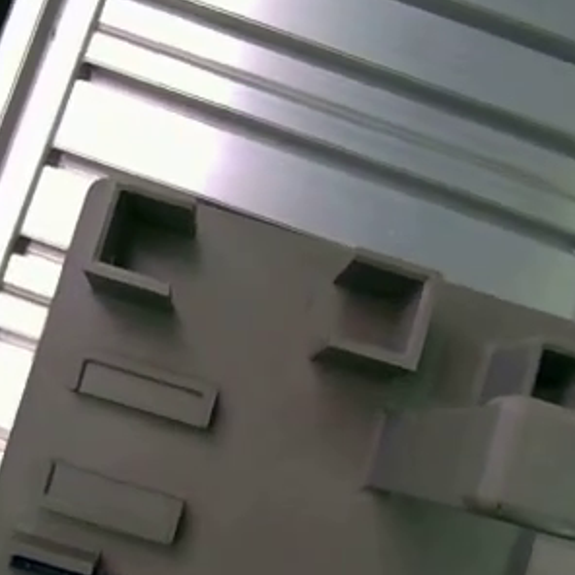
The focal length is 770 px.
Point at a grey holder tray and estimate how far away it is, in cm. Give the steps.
Position in the image: (292, 441)
Edges: (18, 414), (514, 565)
Apparent span = √((514 - 18)² + (565 - 414)²) = 518 px
Physical span ≈ 21.3 cm
Depth = focal length · physical span / apparent span = 770 · 21.3 / 518 = 31.7 cm
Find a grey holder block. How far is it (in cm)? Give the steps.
Position in the image: (525, 461)
Edges: (479, 514), (509, 397)
Apparent span = √((509 - 479)² + (514 - 397)²) = 121 px
Physical span ≈ 2.8 cm
Depth = focal length · physical span / apparent span = 770 · 2.8 / 121 = 17.8 cm
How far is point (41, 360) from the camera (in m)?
0.313
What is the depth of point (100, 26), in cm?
32.9
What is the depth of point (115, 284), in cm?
28.7
